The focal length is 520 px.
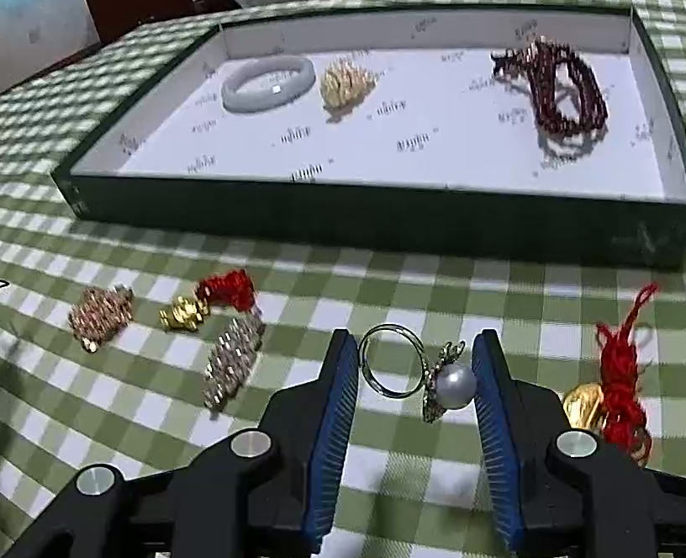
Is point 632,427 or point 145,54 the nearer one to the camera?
point 632,427

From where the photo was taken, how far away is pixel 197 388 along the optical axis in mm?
194

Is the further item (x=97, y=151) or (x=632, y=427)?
(x=97, y=151)

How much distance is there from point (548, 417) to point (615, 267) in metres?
0.13

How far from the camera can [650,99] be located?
236 mm

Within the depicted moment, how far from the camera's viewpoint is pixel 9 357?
0.741 ft

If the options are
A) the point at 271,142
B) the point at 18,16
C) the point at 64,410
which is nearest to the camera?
the point at 64,410

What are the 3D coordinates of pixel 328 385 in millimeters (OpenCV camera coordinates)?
(-3, 20, 96)

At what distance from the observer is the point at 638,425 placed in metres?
0.14

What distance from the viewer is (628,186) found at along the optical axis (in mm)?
213

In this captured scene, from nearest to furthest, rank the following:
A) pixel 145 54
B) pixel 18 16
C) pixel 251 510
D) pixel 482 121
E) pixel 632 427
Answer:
pixel 251 510 < pixel 632 427 < pixel 482 121 < pixel 145 54 < pixel 18 16

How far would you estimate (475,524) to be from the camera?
0.14m

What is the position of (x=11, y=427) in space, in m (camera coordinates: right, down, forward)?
(-0.153, 0.071, 0.195)

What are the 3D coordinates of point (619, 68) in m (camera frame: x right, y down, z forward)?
(0.179, -0.136, 0.284)

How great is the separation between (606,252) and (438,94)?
162mm

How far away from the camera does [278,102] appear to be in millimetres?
329

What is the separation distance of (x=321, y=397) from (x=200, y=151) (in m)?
0.26

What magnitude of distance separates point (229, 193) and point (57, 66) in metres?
2.60

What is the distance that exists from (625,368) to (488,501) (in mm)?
60

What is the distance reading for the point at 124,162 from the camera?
323 mm

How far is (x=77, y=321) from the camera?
22.5 cm

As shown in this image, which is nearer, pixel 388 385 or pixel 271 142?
pixel 388 385

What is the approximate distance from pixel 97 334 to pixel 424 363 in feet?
0.48
